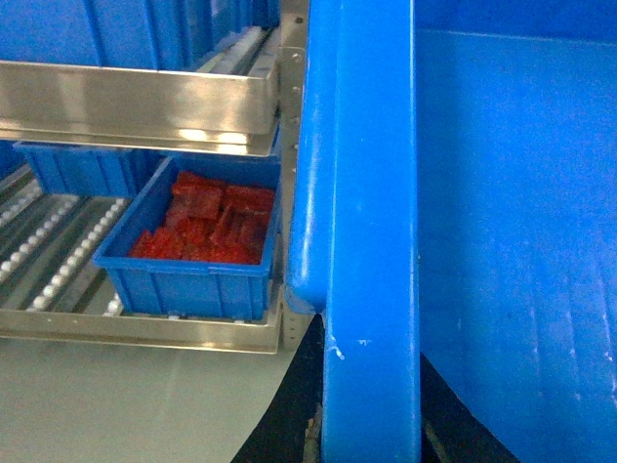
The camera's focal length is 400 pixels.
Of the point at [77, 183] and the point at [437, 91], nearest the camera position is the point at [437, 91].
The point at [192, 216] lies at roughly 108.1 centimetres from the camera.
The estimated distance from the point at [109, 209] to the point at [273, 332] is 68.6 centimetres.
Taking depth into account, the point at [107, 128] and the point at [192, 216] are 54.1 centimetres apart.
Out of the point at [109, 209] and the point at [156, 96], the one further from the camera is the point at [109, 209].
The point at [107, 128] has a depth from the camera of 55.1 centimetres.
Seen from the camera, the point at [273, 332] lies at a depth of 90.5 centimetres.
